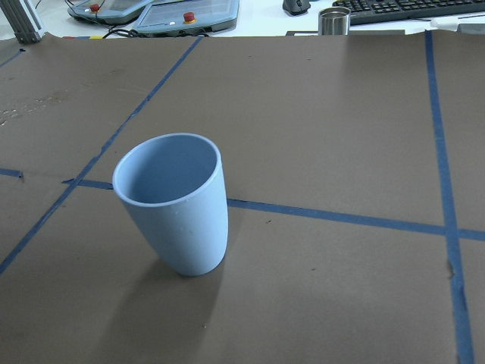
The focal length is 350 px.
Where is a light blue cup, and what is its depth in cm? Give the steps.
Location: (169, 180)
Edges: (162, 136), (179, 273)
Size in the image = √((179 − 162)² + (273 − 136)²) = 138 px
Physical size ≈ 11.7 cm
Depth = focal length × physical size / size in the image = 350 × 11.7 / 138 = 29.7 cm
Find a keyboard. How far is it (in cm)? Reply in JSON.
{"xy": [367, 11], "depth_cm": 86.6}
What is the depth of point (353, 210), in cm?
33.5
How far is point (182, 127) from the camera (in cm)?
47.4
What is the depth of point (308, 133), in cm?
42.7
